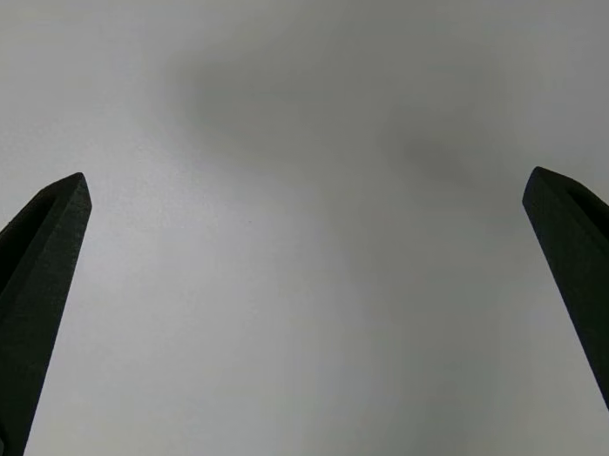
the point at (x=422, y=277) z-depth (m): 0.261
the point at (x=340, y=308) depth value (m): 0.258
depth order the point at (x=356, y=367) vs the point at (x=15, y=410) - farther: point at (x=356, y=367)
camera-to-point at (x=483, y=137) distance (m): 0.251
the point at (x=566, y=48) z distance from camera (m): 0.248
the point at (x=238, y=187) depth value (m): 0.239
